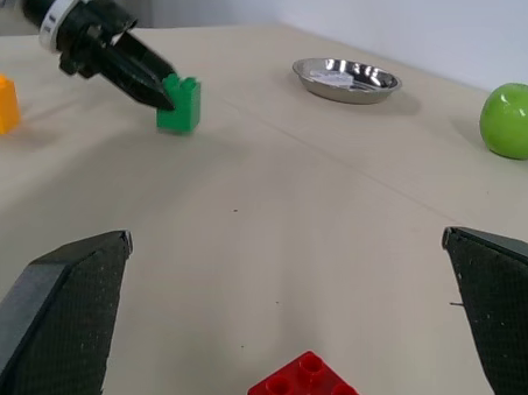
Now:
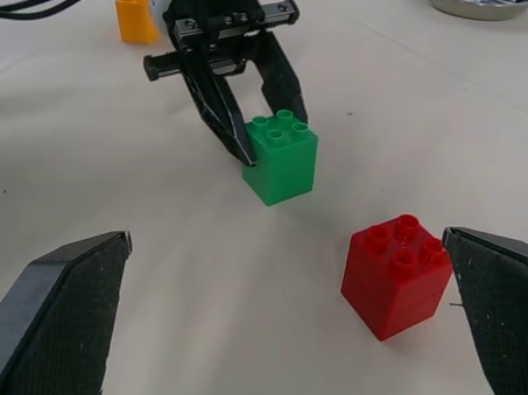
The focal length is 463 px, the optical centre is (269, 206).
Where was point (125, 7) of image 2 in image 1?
out of view
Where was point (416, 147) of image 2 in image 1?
[307, 246]
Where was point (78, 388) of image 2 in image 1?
on the gripper
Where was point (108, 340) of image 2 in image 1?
on the gripper
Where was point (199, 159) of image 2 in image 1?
hidden
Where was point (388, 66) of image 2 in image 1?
[270, 155]
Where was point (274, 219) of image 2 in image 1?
[154, 356]
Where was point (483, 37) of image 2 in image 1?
[356, 121]
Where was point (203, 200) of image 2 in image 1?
hidden
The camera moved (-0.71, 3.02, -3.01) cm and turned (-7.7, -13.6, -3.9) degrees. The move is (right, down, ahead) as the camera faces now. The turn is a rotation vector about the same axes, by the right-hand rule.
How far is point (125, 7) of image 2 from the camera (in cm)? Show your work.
Same point in image 1: out of view, so can't triangulate
Depth: about 40.3 cm
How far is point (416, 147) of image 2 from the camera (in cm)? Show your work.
Same point in image 1: (307, 246)
Lens distortion: small
Corrected for the turn = (307, 246) rotated by (7.7, 13.6, 3.9) degrees = (421, 190)
Shift in y = 190 - 147 = 43 px
Pixels from centre = 190 - 206 = -16 px
Depth = (focal length * move down - pixels from centre * move ahead) / shift = (463 * 3.02 - (-16) * (-3.01)) / 43 = (1398.26 - 48.16) / 43 = 1350.1 / 43 = 31.4 cm
